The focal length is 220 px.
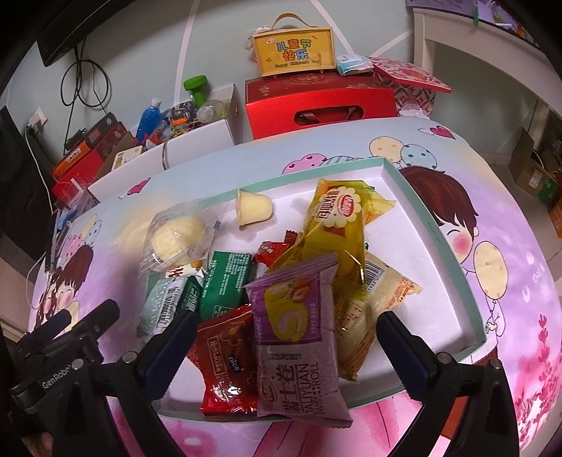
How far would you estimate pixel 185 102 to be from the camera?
494 millimetres

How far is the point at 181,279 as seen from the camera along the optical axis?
0.160 meters

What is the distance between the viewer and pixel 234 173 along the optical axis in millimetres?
306

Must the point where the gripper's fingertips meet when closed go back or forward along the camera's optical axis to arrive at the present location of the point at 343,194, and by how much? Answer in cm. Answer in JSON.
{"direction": "forward", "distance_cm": 2.0}

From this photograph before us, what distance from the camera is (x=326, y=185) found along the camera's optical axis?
17.0 cm

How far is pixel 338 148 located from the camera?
293mm

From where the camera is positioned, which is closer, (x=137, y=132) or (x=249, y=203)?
(x=249, y=203)

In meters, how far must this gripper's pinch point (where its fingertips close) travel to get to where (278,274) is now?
0.022

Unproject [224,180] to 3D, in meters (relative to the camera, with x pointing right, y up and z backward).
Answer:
(-0.089, 0.099, -0.299)

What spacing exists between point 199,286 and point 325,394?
5.35 inches

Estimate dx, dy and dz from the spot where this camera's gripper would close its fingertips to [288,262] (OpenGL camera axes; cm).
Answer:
(0.2, 2.7, -1.5)

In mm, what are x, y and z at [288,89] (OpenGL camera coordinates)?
(8, 337, -371)

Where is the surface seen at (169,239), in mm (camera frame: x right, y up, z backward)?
(-105, 8, -178)

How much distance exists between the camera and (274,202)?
0.254m

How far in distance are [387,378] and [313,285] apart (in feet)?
0.354

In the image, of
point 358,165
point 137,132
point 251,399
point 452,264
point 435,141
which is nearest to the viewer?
point 251,399

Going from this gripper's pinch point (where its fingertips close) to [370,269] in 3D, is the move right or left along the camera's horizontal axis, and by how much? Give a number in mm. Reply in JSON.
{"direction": "right", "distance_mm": 62}

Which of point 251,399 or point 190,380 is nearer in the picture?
point 251,399

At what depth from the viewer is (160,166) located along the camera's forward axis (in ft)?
1.248

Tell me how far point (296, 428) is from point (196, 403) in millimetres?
92

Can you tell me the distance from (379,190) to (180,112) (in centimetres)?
58.5

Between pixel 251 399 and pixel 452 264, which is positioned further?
pixel 452 264

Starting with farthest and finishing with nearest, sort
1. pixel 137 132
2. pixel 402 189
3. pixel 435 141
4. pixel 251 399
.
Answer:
pixel 137 132 > pixel 435 141 > pixel 402 189 > pixel 251 399

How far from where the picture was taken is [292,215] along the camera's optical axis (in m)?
0.239

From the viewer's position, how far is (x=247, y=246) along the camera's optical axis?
0.227 metres

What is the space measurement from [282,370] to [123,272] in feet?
0.882

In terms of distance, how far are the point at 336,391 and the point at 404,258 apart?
14.2cm
